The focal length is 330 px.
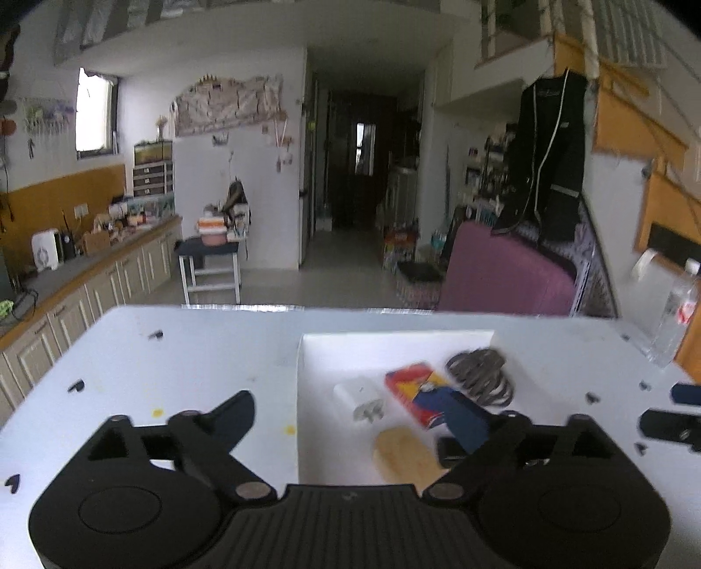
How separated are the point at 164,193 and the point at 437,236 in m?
2.239

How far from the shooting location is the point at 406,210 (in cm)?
330.3

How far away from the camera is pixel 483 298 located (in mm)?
1174

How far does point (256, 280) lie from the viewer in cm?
257.8

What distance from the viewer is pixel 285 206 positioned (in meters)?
2.566

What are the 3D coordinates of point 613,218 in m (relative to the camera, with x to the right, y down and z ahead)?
(0.723, -0.277, 0.650)

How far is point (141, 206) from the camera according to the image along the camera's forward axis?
2.200m

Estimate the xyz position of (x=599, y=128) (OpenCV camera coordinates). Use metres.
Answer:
(0.725, -0.556, 0.617)

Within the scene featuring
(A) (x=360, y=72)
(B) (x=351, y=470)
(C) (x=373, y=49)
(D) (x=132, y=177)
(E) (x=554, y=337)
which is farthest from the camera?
(A) (x=360, y=72)

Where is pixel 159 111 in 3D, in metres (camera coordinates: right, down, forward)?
(-1.651, -1.798, 2.041)

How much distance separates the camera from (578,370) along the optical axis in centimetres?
43.4

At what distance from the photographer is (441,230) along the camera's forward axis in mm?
2478

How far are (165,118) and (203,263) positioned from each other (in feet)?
4.480

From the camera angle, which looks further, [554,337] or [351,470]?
[554,337]

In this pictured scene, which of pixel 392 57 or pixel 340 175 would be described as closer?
pixel 392 57

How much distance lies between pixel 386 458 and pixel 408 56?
2956mm

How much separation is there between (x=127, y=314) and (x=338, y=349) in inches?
16.62

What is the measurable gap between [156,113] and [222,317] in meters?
2.765

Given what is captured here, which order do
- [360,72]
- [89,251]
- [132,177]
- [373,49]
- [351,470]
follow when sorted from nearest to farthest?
[351,470] < [89,251] < [373,49] < [132,177] < [360,72]

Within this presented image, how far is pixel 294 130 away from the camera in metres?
2.271

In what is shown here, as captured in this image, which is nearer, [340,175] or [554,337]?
[554,337]

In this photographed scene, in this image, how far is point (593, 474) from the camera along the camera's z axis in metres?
0.053

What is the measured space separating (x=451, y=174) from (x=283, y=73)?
1.598 metres
